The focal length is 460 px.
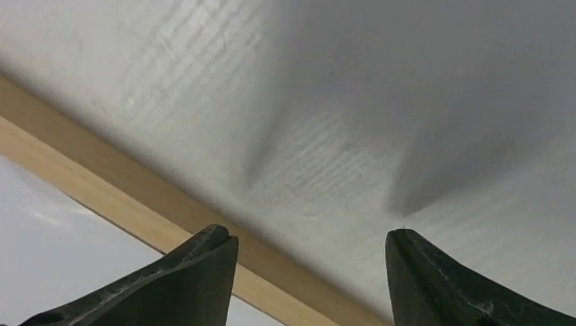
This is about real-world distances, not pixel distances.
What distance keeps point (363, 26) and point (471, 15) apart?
0.027 m

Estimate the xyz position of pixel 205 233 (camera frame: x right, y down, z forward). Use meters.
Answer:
(-0.023, 0.020, 0.131)

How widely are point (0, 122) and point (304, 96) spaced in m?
0.094

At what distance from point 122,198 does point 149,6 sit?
0.062 metres

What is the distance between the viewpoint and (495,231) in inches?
5.95

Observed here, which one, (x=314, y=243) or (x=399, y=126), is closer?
(x=399, y=126)

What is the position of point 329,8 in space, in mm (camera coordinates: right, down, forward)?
(11, -40, 120)

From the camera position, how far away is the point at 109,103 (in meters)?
0.147

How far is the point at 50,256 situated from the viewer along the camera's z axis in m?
0.193

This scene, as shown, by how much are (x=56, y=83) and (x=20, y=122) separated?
0.016m

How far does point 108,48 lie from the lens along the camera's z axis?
5.37 inches

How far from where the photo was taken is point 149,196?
15.6 cm

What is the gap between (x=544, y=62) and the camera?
0.118 meters

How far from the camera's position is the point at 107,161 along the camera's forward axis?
0.153 metres

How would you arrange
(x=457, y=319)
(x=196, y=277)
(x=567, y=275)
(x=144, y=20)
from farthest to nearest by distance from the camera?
(x=567, y=275) → (x=144, y=20) → (x=196, y=277) → (x=457, y=319)

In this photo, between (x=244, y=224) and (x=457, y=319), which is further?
(x=244, y=224)

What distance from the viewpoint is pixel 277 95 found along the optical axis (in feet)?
0.447

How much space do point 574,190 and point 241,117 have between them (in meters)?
0.107

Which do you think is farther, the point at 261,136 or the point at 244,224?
the point at 244,224

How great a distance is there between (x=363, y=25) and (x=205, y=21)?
0.141 feet

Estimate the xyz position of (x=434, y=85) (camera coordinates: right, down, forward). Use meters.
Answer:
(0.041, -0.022, 0.127)

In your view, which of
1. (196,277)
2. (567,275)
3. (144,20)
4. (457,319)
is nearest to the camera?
(457,319)

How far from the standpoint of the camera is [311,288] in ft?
0.568
